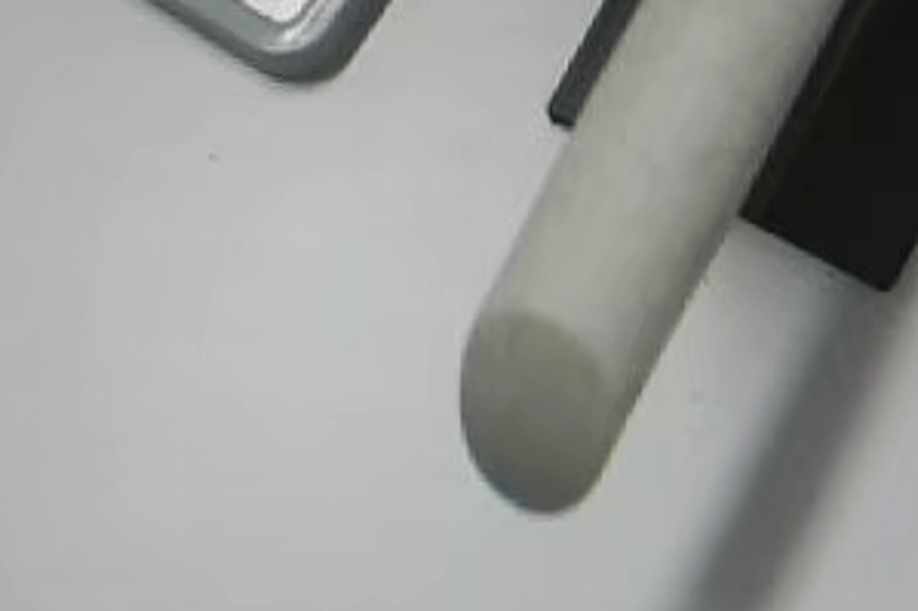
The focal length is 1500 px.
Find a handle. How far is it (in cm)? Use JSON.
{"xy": [670, 145], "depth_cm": 15.2}
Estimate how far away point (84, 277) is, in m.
0.300
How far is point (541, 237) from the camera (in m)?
0.151
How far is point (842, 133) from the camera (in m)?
0.296
